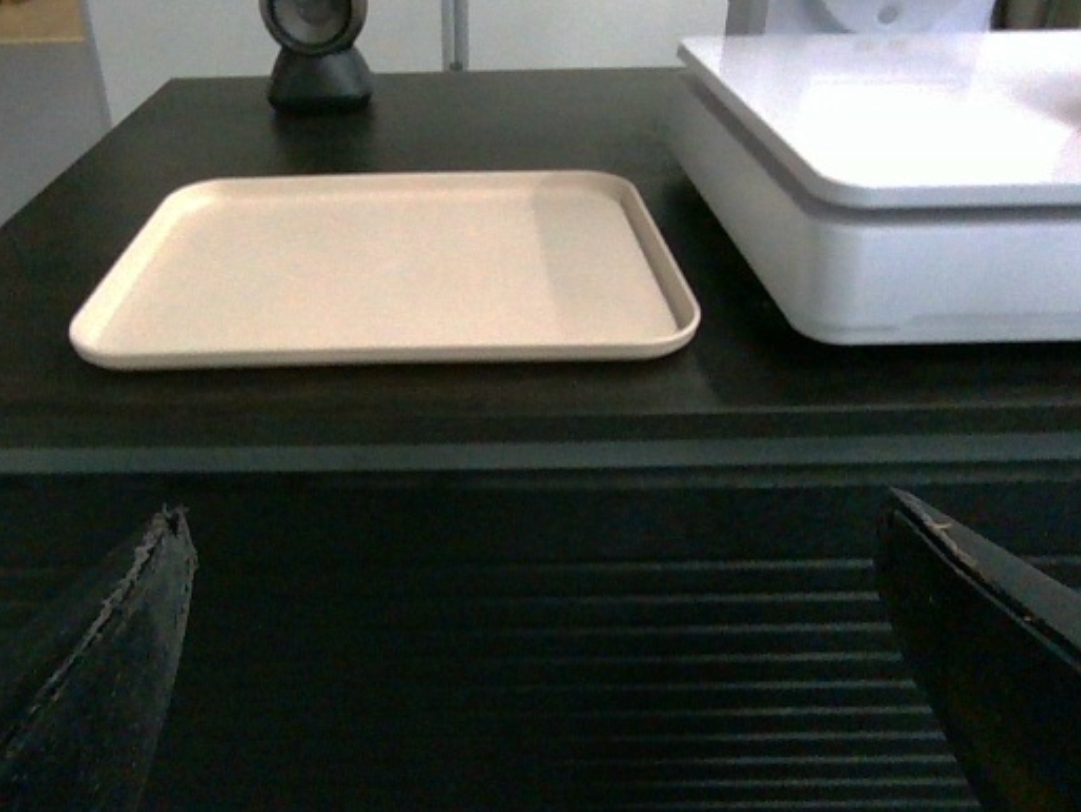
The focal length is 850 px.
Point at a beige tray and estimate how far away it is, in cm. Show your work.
Position in the image: (510, 264)
Opposite edges: (109, 275), (674, 263)
Size in the image = sqrt((674 - 109)**2 + (275 - 263)**2) = 565 px
Physical size ~ 30.3 cm
Depth = focal length * physical size / size in the image = 850 * 30.3 / 565 = 45.6 cm
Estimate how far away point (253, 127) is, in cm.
71.7
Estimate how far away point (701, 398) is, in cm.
36.2
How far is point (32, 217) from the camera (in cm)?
56.6
